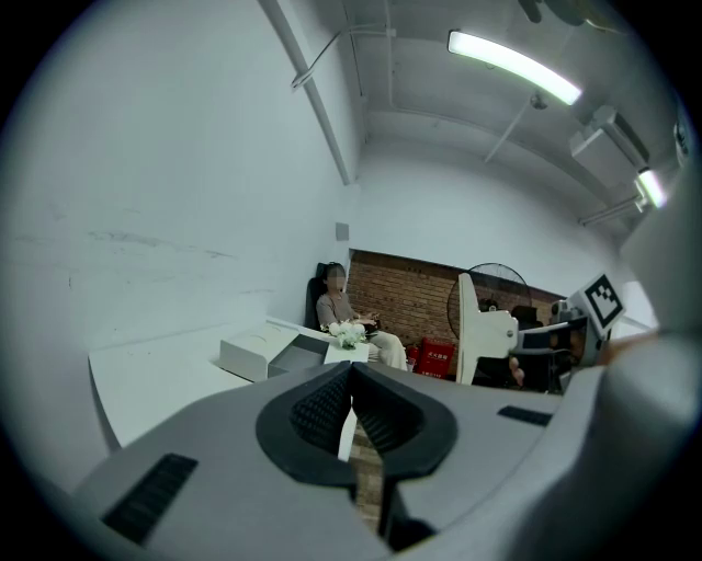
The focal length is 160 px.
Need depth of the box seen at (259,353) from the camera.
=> 350 mm
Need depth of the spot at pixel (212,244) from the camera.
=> 499 mm
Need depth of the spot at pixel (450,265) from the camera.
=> 1747 mm
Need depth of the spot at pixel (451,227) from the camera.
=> 1758 mm
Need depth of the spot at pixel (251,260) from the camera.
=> 724 mm
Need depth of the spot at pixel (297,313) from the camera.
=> 1318 mm
